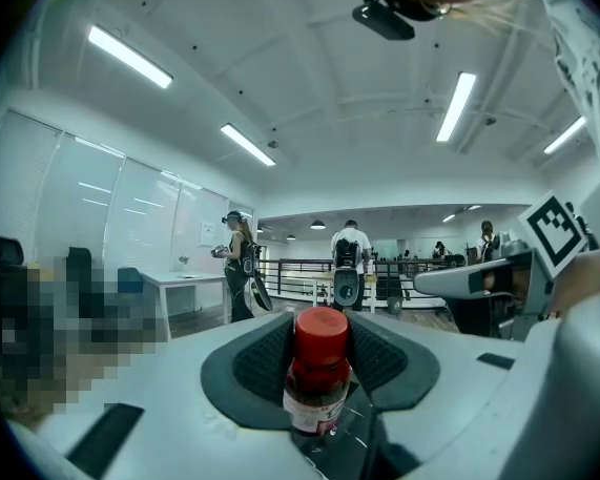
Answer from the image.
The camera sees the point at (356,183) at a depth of 3.26 m.
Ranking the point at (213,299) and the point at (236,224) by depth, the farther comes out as the point at (213,299).
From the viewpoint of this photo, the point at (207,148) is 2.82 m away.
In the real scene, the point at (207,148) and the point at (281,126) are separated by 1.60 m, point to point.
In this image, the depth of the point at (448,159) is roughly 2.39 m.
